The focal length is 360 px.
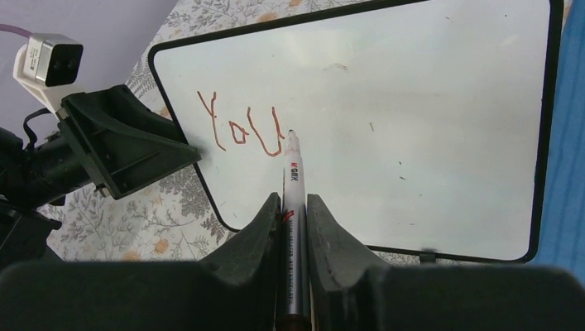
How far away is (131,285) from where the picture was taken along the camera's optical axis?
0.110 ft

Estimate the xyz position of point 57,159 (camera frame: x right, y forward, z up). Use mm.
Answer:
(-226, 345, 6)

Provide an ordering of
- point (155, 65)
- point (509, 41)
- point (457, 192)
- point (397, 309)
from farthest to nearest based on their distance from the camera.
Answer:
point (155, 65) → point (457, 192) → point (509, 41) → point (397, 309)

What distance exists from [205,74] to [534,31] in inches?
9.14

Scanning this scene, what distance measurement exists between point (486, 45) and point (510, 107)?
0.042 m

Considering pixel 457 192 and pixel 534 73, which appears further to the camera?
pixel 457 192

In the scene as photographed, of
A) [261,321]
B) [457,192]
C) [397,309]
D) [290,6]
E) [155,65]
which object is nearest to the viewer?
[397,309]

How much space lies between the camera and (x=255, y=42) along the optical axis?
0.266 m

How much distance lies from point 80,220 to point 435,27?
56.2 cm

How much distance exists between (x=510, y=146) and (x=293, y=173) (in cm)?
15.1

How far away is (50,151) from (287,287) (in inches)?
13.54

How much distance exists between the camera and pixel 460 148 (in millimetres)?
240

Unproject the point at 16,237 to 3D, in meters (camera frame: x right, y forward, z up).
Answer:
(-0.263, 0.343, -0.068)

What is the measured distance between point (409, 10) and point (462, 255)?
19.8 centimetres

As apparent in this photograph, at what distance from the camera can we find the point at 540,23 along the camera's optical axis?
18.3cm

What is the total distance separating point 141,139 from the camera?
32.8cm

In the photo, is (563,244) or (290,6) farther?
(290,6)

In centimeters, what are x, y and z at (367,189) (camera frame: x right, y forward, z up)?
(6.3, 29.7, -1.9)

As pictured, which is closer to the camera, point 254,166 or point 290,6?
point 254,166

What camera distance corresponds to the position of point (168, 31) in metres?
0.662

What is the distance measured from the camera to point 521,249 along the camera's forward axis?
263mm

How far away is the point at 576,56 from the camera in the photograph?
0.331m

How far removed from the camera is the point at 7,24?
0.536 metres
